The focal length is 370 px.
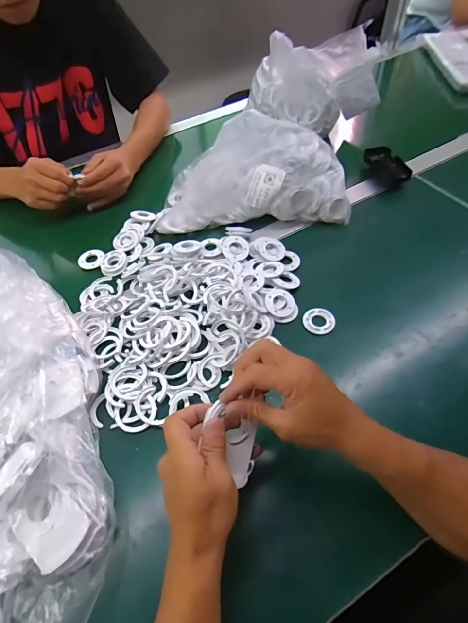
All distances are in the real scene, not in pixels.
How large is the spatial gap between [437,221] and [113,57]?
29.00 inches

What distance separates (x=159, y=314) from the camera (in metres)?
0.518

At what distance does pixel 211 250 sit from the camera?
62.8cm

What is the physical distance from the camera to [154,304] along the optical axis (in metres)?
0.533

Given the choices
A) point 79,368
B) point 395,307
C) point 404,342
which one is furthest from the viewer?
point 395,307

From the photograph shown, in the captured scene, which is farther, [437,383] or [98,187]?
[98,187]

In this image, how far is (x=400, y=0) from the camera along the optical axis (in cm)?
105.8

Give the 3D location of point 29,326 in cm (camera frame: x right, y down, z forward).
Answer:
(-24.1, 1.9, 43.2)

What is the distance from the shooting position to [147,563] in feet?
1.183

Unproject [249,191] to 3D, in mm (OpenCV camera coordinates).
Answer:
(25, -199, 633)

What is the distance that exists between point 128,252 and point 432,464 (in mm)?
526

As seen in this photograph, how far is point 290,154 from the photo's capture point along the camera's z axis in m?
0.628

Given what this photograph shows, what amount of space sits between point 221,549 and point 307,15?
235.0 centimetres

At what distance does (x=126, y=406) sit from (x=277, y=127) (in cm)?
51.0

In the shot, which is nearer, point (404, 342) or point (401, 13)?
point (404, 342)

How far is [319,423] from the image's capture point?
1.009ft

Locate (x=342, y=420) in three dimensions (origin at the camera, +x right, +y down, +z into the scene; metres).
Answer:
(0.095, 0.096, 0.315)

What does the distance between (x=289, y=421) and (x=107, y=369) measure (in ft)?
0.913

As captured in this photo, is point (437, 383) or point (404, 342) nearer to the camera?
point (437, 383)

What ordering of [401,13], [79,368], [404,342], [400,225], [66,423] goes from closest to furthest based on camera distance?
[66,423], [79,368], [404,342], [400,225], [401,13]

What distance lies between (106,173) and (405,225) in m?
0.527

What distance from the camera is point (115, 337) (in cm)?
51.2

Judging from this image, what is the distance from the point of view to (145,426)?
435 millimetres
